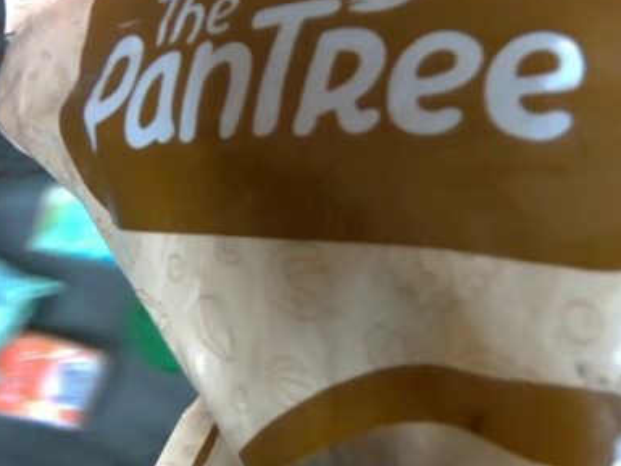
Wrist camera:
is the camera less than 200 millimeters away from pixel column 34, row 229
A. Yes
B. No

B.

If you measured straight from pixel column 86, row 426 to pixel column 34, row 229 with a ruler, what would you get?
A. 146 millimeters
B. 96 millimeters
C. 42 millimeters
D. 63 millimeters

A.

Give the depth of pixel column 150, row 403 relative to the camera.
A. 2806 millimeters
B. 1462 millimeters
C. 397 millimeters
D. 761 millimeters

C.

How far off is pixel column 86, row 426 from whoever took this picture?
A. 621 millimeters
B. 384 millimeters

B.

